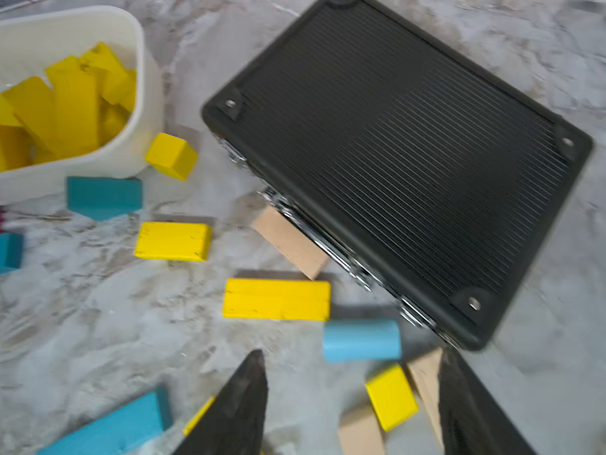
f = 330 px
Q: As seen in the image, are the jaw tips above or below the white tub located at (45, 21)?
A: below
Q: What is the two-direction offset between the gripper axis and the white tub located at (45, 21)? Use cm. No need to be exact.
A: left by 31cm / up by 7cm
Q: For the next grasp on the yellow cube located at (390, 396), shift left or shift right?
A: right
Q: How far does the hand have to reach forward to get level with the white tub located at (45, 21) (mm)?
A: 287mm
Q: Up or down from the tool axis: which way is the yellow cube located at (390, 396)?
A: down
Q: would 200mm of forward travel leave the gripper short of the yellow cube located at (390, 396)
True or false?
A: false
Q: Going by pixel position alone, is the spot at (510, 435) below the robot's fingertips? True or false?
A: true
